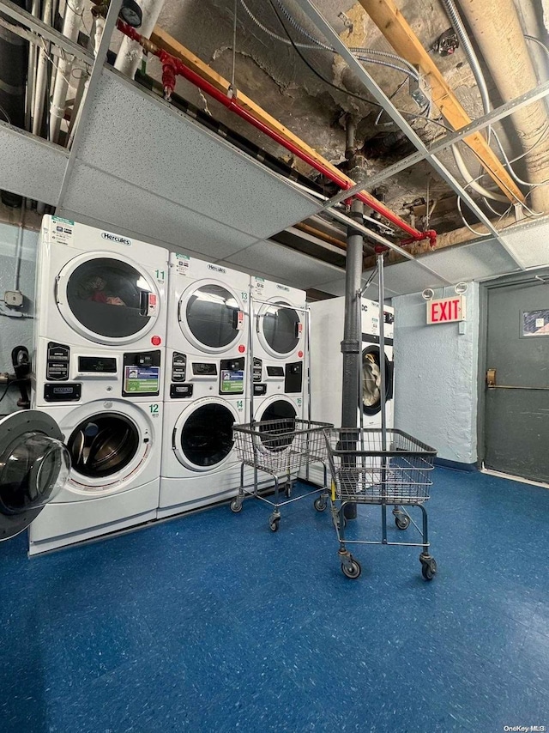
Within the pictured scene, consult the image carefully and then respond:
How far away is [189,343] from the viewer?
2.17m

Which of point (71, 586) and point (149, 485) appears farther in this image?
point (149, 485)

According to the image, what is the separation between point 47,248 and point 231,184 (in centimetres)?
115

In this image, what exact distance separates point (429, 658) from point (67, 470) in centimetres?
172

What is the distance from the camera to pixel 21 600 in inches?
54.1

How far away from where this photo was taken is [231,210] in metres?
2.21

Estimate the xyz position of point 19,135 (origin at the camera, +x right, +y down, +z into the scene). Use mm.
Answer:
(-1336, -1210, 1521)

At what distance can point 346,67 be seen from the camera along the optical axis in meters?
1.55

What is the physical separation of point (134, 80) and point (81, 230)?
2.80ft

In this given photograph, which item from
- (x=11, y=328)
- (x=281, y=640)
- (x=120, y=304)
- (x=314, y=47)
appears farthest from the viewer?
(x=11, y=328)

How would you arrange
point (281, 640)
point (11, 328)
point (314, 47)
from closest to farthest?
point (281, 640) < point (314, 47) < point (11, 328)

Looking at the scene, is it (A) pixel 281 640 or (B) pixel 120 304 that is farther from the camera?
(B) pixel 120 304

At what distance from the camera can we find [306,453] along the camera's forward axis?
2.36 metres

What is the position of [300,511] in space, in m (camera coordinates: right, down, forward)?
(0.21, 1.16, 2.33)

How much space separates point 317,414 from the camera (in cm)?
296

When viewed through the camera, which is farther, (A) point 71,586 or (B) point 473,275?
(B) point 473,275

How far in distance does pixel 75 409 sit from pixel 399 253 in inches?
122

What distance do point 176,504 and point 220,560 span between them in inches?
23.9

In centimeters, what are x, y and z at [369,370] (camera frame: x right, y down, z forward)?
(101, 4, 310)

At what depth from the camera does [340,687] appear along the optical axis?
103 cm

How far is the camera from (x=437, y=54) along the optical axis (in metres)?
1.49

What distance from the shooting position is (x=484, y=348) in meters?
3.53

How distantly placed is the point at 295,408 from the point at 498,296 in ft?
9.40
